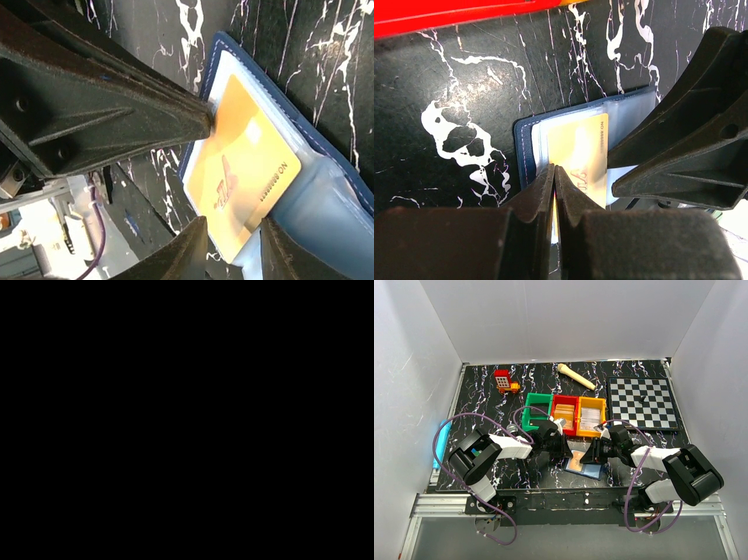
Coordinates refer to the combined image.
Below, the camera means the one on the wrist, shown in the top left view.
<question>Along the direction of approach, how far does the yellow card at x=236, y=177 lie ahead of the tips? I need it in inches. Answer in JSON.</question>
<answer>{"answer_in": 0.8}</answer>
<question>Give the horizontal offset in the image from the fingertips to the open card holder at x=345, y=202. I need it in inches. Answer in JSON. Positive means right.</question>
<answer>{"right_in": 1.5}</answer>
